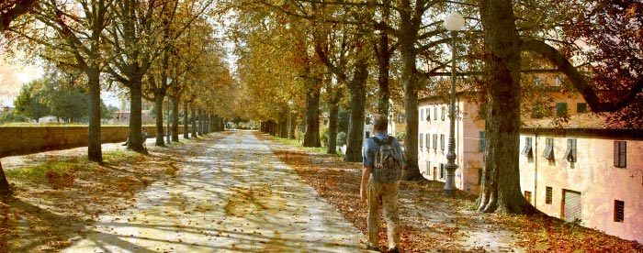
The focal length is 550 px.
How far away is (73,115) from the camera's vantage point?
75000 millimetres

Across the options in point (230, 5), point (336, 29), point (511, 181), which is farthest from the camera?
point (336, 29)

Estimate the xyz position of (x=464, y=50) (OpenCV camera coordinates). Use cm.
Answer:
(481, -255, 1847)

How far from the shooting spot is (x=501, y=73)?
10273mm

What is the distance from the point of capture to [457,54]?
18.9 meters

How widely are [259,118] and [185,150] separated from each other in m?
37.7

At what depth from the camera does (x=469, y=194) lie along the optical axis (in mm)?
14148

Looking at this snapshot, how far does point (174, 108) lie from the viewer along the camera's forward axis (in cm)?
4109

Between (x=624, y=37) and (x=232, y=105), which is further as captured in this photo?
(x=232, y=105)

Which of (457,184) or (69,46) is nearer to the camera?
(69,46)

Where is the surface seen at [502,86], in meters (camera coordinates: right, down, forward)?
(3.40, -0.75, 10.30)

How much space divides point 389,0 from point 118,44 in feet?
44.8

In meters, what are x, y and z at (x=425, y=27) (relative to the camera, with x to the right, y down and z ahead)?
(3.49, -3.30, 18.36)

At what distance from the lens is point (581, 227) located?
370 inches

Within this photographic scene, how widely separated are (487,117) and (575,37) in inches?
102

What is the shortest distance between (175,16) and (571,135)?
2404 centimetres

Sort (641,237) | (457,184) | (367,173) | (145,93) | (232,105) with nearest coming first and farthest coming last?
(367,173)
(641,237)
(145,93)
(457,184)
(232,105)

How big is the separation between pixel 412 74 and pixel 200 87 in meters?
26.5

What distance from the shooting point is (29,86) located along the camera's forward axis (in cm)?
7938

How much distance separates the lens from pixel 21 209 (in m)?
9.38

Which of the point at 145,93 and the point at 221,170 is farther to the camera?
the point at 145,93

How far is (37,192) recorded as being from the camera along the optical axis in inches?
457

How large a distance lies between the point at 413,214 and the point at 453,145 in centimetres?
423
